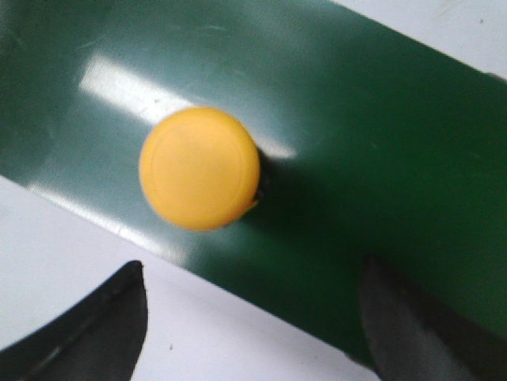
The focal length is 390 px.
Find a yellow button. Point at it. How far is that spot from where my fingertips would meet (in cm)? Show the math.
Where the fingertips would meet: at (260, 288), depth ≈ 11.7 cm
Yellow button: at (200, 163), depth ≈ 10.9 cm
Ahead = object depth - fingertip depth = 10.9 - 11.7 = -0.8 cm
Right of the fingertips ≈ -1.7 cm
Down from the fingertips ≈ -3.7 cm
Total distance = √(ahead² + right² + down²) = √((-0.8)² + (-1.7)² + (-3.7)²) = 4.1 cm
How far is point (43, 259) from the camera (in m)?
0.268
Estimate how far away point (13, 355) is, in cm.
6.8
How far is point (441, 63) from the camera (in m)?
0.188
